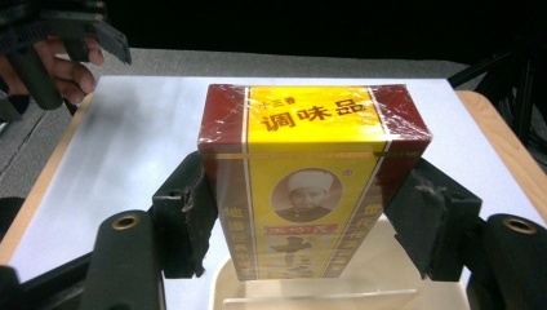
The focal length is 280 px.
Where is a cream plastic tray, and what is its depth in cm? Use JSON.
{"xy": [378, 293], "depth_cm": 17.3}
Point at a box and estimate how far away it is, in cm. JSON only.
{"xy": [312, 150], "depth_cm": 6.4}
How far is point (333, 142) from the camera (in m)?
0.062
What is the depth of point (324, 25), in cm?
128.8
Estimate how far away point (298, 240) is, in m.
0.105
